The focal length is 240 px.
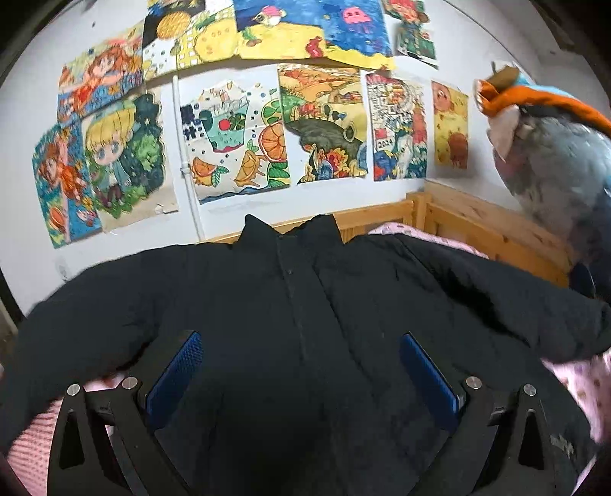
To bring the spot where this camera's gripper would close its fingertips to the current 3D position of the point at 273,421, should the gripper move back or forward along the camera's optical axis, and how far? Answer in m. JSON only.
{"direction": "forward", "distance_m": 0.061}

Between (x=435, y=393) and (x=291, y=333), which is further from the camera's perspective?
(x=291, y=333)

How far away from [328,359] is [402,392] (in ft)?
0.293

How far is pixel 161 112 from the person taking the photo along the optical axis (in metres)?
0.418

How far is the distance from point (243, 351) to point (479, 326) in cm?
31.0

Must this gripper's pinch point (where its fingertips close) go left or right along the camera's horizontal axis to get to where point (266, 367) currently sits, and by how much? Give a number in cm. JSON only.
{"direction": "left", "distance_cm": 3.7}

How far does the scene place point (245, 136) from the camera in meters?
0.528

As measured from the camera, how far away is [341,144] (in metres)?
0.614

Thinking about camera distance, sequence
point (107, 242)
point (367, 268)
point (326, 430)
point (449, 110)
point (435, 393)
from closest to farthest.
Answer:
1. point (435, 393)
2. point (326, 430)
3. point (367, 268)
4. point (107, 242)
5. point (449, 110)

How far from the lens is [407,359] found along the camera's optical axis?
3.79 inches

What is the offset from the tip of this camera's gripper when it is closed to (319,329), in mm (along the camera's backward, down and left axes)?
(-148, 42, -21)

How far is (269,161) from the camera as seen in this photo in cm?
58.1

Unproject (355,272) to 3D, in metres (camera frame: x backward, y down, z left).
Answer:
(-0.380, 0.011, -0.088)

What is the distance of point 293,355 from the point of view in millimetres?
246

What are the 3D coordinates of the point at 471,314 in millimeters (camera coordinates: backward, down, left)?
(-272, 71, -245)

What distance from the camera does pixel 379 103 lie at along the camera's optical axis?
0.576m

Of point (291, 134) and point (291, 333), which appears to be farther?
point (291, 134)

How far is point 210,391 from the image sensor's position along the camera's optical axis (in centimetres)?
20.8

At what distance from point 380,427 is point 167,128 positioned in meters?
0.696

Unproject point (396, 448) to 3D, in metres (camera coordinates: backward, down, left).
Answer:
(-0.144, 0.157, -0.082)

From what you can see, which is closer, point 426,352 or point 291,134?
point 426,352

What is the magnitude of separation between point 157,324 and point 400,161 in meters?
0.807

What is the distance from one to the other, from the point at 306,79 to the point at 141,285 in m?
0.621

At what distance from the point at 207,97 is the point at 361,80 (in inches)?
17.37

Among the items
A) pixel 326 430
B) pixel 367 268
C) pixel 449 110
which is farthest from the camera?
pixel 449 110

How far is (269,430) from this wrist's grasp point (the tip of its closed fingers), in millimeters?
134

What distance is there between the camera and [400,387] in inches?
8.21
